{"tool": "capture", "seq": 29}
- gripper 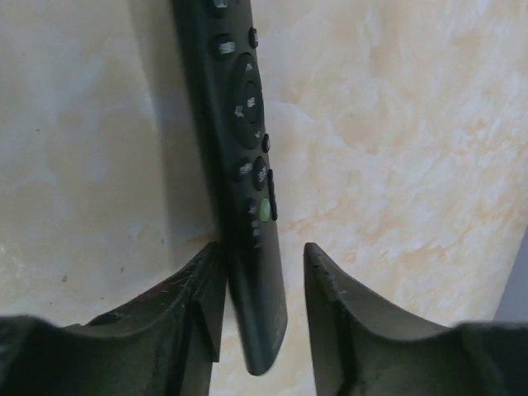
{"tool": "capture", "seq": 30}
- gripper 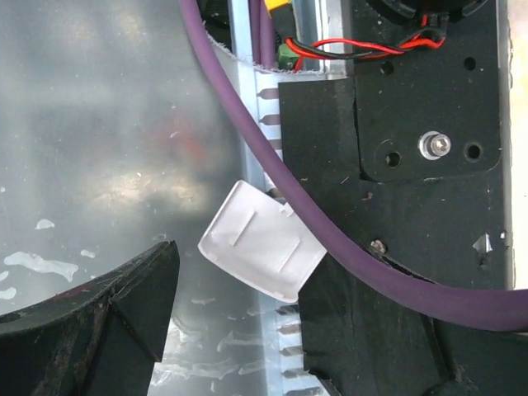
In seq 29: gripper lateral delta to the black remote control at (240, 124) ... Left by 0.006 metres.
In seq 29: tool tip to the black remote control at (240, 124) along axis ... 0.011 metres.
